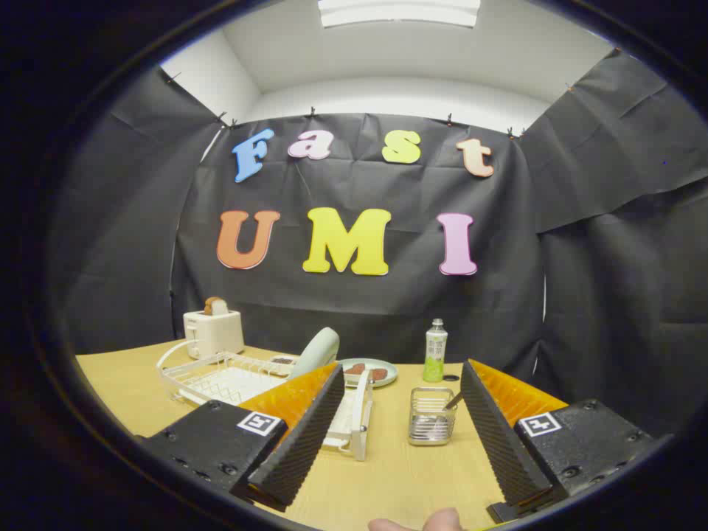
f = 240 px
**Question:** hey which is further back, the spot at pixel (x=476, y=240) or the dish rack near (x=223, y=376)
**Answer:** The spot at pixel (x=476, y=240) lies farther out.

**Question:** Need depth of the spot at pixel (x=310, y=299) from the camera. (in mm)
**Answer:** Looks like 950 mm.

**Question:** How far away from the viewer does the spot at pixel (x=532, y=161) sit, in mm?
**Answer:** About 876 mm.

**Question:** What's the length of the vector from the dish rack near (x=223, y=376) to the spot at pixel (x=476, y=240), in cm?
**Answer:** Approximately 109.0 cm.

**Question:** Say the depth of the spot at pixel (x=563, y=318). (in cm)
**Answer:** Estimated at 65.0 cm.

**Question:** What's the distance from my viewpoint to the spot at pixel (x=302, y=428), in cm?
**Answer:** The camera is 7.2 cm from the spot at pixel (x=302, y=428).

